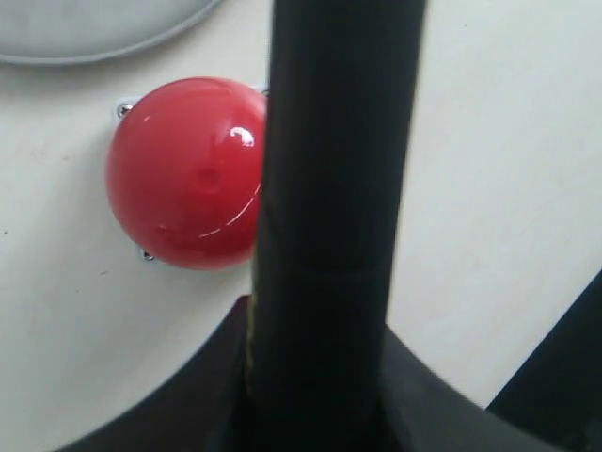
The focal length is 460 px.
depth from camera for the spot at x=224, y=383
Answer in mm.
About 74 millimeters
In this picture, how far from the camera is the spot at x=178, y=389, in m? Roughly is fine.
About 0.07 meters
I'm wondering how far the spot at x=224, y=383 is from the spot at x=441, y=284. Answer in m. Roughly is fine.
About 0.25 meters
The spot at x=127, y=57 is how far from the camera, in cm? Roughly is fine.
About 26 centimeters
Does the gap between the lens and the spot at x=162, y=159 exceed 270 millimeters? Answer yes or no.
No
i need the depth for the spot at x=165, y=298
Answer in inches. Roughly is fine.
About 11 inches
